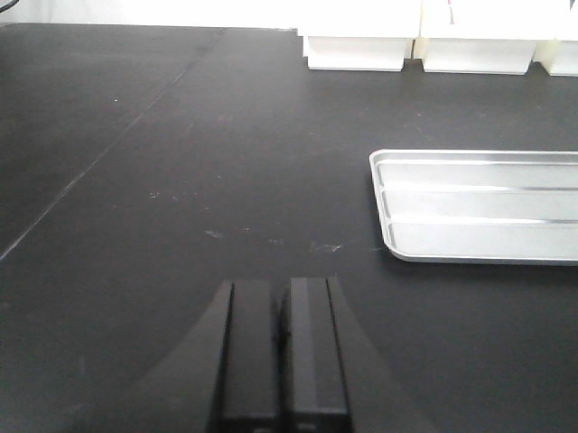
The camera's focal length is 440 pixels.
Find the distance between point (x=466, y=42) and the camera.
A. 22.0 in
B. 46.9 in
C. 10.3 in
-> A.
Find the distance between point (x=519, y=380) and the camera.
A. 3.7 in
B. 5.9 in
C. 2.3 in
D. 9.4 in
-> D.
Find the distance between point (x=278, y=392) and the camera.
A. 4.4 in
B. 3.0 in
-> B.
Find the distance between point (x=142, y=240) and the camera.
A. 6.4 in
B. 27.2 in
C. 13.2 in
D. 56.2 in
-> C.
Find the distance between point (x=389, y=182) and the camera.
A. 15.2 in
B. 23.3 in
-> A.
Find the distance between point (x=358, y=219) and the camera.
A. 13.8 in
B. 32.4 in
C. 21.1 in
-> A.
